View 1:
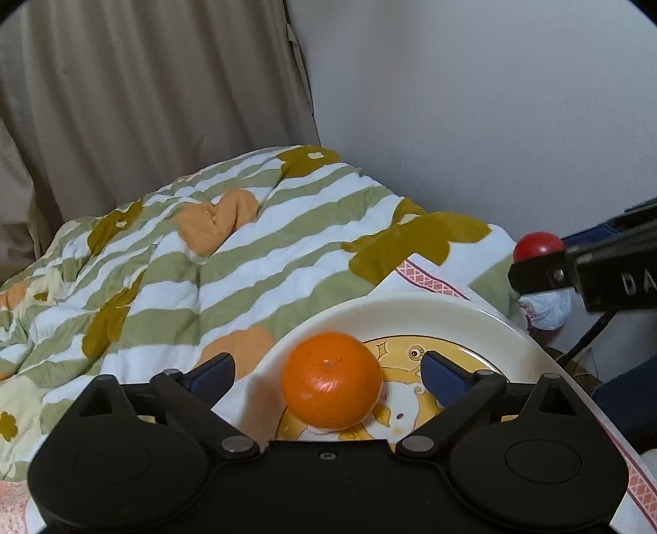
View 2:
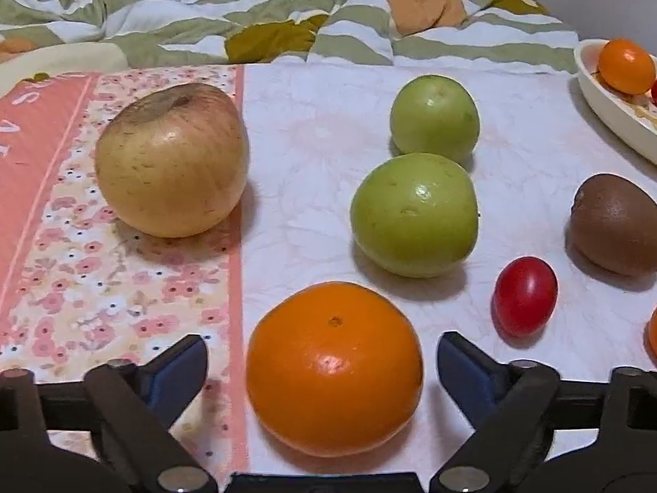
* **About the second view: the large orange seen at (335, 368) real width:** 5 cm
